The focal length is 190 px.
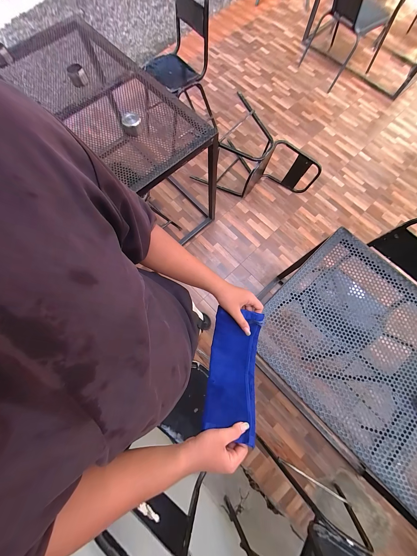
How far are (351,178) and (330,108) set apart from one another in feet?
2.67

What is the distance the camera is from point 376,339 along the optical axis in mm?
673

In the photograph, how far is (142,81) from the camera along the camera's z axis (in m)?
0.97

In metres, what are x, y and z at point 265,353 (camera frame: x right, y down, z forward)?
(0.192, 0.253, 0.650)

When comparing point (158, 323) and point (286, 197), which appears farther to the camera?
point (286, 197)

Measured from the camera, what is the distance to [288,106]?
189.6cm

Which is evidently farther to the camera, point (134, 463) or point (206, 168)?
point (206, 168)

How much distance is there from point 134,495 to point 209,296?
1.13 meters

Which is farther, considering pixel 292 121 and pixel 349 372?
pixel 292 121

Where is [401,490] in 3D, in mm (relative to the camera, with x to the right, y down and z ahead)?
(554, 608, 555)

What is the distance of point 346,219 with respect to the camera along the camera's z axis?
1.55m

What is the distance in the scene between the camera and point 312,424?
1.18 m

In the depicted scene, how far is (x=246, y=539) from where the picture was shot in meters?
0.97

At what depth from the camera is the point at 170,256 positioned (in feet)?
1.41

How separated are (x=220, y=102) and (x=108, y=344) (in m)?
2.45

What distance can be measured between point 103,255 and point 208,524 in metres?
1.55

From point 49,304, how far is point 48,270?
27 mm

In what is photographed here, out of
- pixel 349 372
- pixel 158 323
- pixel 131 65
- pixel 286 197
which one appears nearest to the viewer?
pixel 158 323

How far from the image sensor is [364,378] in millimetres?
636

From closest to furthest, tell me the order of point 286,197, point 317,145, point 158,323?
point 158,323, point 286,197, point 317,145

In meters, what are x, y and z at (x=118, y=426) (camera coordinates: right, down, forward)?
(-0.117, 0.194, 0.252)

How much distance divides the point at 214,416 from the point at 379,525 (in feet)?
5.12

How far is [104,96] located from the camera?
3.209 feet
